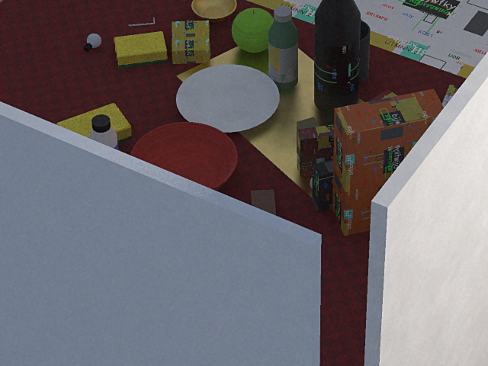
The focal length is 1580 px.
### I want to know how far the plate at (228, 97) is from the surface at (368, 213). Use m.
0.40 m

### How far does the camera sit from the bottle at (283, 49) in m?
2.70 m

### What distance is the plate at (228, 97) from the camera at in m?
2.74 m

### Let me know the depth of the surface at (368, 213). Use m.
2.48 m

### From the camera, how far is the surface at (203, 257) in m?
1.94 m

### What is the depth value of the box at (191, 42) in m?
2.82 m

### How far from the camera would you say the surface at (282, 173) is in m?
2.61 m

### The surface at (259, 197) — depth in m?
2.54 m

